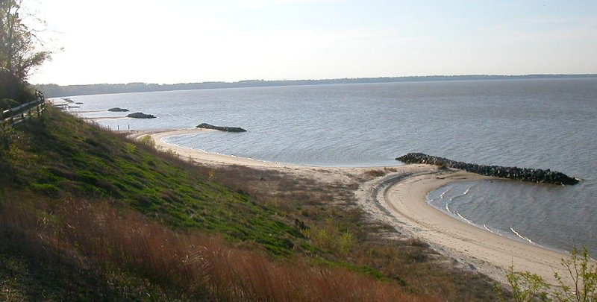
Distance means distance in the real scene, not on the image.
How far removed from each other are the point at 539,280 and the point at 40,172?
13.8 meters

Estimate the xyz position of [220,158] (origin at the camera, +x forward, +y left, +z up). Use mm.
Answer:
(54688, 8045, -770)

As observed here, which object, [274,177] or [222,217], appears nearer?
[222,217]

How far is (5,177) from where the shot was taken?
46.6 feet

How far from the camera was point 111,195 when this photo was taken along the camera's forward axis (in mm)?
16219

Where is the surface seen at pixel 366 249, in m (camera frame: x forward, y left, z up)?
(21.80, -2.81, -4.05)

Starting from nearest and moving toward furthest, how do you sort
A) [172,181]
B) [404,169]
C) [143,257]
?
[143,257], [172,181], [404,169]

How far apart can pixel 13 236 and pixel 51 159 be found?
35.5 feet

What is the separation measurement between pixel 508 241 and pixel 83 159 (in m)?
20.3

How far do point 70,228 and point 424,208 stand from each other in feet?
91.8

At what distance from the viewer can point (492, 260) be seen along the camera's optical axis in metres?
22.9

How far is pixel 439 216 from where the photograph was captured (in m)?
32.0

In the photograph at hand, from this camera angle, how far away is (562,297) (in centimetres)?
1773

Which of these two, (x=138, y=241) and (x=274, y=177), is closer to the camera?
(x=138, y=241)

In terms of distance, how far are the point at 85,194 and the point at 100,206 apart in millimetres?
3057

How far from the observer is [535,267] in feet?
73.2

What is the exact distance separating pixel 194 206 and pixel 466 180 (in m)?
30.2

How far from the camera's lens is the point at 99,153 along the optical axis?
23219mm

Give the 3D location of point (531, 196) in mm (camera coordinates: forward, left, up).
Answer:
(37781, -16621, -3244)

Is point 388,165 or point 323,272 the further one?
point 388,165

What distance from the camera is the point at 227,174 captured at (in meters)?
39.2

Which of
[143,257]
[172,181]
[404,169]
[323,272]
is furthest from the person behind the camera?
[404,169]

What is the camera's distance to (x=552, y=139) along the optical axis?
66938mm
